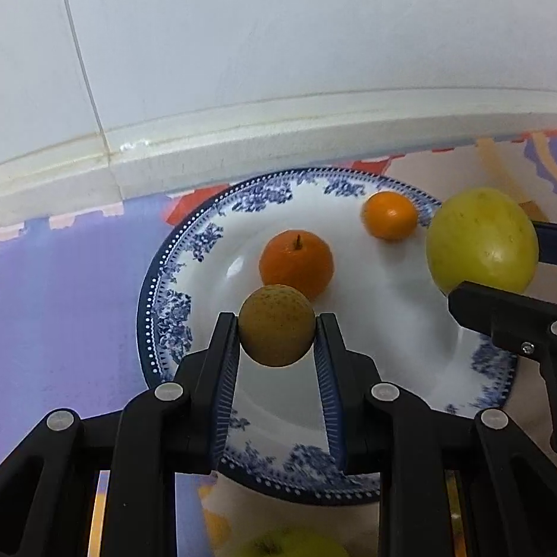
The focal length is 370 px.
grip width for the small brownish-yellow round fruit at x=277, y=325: 2.4 cm
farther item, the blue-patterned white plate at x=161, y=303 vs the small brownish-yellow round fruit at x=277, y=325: The blue-patterned white plate
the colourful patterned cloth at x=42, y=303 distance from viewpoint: 20.5 cm
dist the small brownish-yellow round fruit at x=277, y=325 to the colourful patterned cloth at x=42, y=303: 18.5 cm
